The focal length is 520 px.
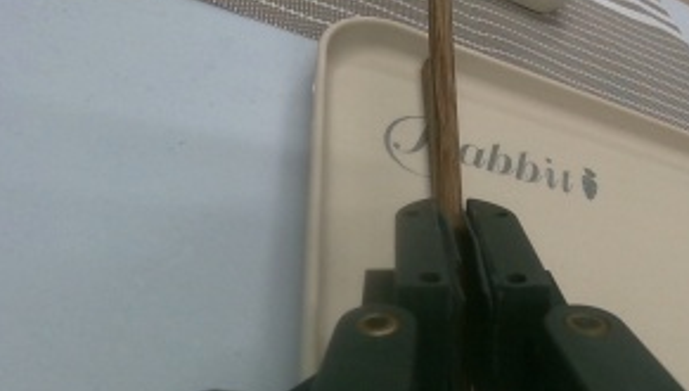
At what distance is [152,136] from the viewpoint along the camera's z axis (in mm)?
152

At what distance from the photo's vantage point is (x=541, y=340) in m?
0.069

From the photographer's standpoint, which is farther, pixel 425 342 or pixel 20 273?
pixel 20 273

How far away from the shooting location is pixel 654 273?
19.4cm

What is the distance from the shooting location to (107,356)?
0.114 metres

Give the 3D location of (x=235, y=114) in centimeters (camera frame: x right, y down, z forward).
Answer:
(-3.4, -2.5, 16.7)

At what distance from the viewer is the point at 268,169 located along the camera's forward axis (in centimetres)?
15.8

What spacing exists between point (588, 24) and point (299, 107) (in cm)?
24.5

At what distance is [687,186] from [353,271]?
7.96 inches

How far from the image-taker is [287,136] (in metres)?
0.169

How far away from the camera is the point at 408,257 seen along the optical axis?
8.3 cm

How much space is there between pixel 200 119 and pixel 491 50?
6.24 inches

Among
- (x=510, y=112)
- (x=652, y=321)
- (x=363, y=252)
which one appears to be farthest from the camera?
(x=510, y=112)

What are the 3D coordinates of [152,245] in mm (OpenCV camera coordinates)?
(-47, 12, 132)

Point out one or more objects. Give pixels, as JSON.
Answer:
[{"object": "brown chopstick", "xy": [441, 69]}]

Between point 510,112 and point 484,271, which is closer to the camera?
point 484,271

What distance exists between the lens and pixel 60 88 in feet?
0.497

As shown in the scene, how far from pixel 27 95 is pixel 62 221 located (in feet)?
0.134
